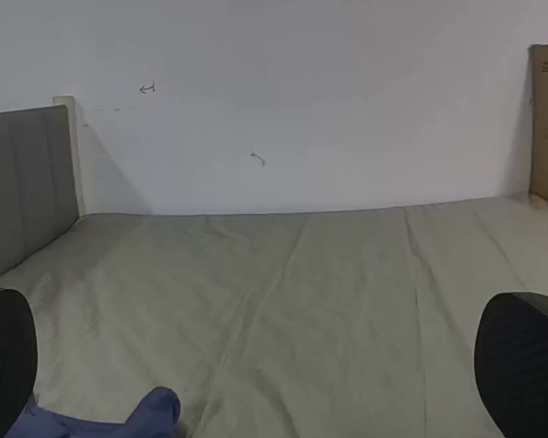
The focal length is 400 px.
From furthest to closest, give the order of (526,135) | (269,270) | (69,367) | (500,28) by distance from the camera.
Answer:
(526,135)
(500,28)
(269,270)
(69,367)

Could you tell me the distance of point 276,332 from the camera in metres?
0.630

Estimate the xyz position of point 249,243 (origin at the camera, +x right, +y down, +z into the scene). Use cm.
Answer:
(-5.9, 6.2, 98.4)

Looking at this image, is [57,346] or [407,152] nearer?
[57,346]

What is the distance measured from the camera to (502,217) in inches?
39.88

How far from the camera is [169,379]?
52.0cm

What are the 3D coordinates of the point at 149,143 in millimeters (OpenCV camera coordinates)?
(-388, -224, 1175)

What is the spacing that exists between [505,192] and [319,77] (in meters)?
0.751

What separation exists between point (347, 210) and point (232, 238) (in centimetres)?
40.0

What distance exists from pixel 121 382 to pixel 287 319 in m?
0.283

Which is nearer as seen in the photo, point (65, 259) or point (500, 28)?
point (65, 259)

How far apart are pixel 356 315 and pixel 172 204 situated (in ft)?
2.499

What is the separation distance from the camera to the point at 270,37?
1.062 meters

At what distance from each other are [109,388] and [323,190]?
871 millimetres

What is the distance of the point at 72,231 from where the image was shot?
1.056 metres

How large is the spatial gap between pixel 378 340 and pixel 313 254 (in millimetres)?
341

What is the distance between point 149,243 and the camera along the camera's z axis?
3.251 ft

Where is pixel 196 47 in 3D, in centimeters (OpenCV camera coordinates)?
(-23.1, -49.9, 107.5)

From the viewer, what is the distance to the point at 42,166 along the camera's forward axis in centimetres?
95.8

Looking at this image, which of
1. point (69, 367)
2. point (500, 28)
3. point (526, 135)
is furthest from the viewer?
point (526, 135)

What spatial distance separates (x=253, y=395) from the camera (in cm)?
49.4

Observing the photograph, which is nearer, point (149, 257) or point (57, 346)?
point (57, 346)

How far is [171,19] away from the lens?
104.7 cm
